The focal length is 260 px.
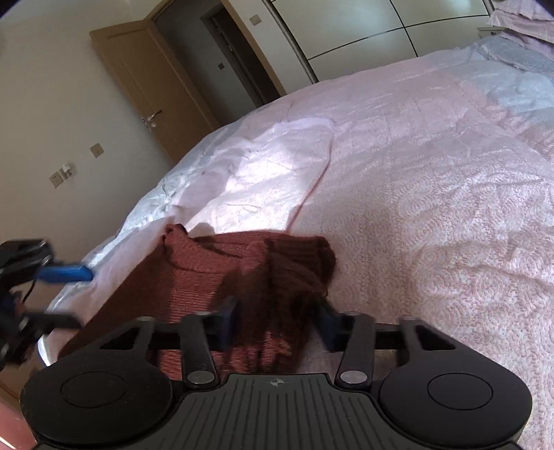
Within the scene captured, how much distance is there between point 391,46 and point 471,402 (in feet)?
6.953

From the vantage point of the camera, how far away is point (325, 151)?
0.459 m

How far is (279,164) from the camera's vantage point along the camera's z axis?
0.511 meters

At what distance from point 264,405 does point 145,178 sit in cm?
198.0

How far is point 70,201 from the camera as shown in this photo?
50.32 inches

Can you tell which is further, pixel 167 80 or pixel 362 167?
pixel 167 80

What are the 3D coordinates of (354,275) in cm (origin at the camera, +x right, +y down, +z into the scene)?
(6.0, 3.9, 19.2)

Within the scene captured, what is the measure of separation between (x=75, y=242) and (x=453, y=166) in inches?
71.87

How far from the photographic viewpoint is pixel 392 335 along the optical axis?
0.081 meters

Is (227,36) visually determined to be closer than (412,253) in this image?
No

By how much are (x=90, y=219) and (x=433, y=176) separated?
180.7 centimetres

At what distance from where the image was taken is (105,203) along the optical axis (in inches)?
58.50

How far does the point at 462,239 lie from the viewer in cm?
16.2

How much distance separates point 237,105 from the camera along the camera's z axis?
2794 mm

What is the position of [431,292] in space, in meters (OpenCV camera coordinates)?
(0.100, 0.043, 0.144)

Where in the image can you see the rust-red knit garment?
[243,274]

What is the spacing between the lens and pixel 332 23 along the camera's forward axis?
1483 mm
